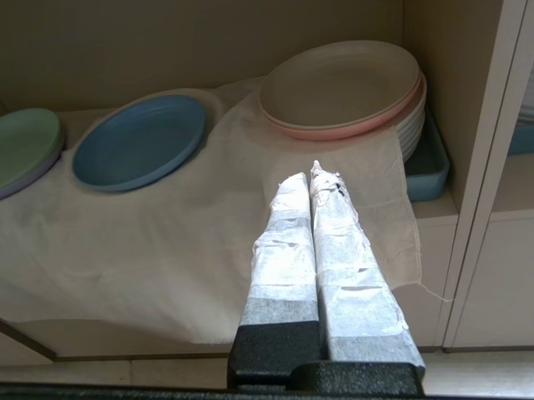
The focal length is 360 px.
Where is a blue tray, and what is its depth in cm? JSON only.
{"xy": [428, 166], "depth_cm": 41.1}
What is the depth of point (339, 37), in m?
0.603
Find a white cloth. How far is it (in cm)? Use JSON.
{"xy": [145, 244], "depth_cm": 45.9}
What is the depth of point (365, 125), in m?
0.373
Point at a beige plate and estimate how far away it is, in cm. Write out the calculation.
Pixel: (339, 84)
Edge pixels: (259, 100), (418, 68)
Apparent size = √((418 - 259)² + (100 - 68)²) = 162 px
Actual size ≈ 19.4 cm
Distance = focal length × actual size / apparent size = 360 × 19.4 / 162 = 43.1 cm
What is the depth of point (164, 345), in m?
0.727
